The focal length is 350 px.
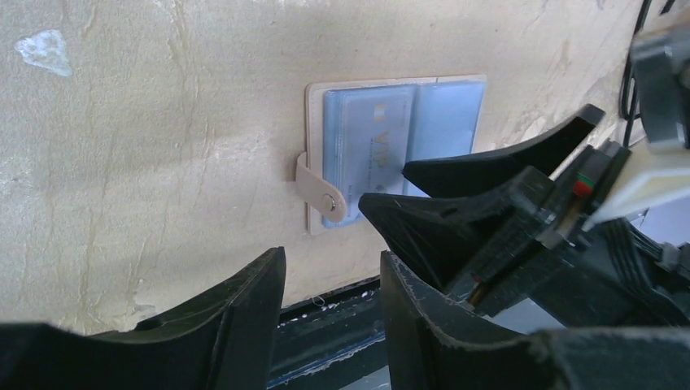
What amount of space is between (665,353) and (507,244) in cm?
11.9

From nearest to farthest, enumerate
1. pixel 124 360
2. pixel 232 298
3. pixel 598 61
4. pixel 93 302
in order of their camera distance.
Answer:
pixel 124 360
pixel 232 298
pixel 93 302
pixel 598 61

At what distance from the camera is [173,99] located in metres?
0.171

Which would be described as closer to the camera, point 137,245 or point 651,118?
point 651,118

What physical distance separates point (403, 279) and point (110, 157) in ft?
0.497

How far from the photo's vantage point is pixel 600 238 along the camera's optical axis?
0.147 meters

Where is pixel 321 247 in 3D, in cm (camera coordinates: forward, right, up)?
(26.5, -2.2, -3.7)

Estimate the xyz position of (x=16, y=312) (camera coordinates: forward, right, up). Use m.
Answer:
(0.173, -0.167, -0.057)

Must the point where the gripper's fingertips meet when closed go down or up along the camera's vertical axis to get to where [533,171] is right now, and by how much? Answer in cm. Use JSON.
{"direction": "up", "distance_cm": 3.5}

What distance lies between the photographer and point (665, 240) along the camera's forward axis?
2.113ft

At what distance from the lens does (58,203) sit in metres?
0.163

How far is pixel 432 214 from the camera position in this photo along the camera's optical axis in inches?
7.12

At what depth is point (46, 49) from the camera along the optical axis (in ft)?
0.458

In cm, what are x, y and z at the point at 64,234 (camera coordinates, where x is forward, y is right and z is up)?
(17.0, -14.1, -1.8)

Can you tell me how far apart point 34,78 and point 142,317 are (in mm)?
140

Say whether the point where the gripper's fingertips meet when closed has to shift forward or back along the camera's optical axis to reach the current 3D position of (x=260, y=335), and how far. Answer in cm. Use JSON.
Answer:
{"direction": "back", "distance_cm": 4.7}

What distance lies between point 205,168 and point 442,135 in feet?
0.563

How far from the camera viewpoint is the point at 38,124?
148 mm

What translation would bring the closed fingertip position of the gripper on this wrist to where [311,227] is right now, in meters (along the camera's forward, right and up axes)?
(0.098, -0.020, 0.003)

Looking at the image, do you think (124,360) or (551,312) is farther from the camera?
(551,312)

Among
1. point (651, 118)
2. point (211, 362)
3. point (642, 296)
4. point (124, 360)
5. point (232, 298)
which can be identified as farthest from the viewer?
point (642, 296)

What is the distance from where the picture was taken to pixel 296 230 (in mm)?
245

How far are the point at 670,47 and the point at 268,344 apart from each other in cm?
14.9

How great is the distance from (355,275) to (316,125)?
140 millimetres

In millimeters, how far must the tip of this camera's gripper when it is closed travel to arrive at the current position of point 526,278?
87

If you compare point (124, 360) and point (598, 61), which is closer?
point (124, 360)

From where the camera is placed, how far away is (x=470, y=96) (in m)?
0.270
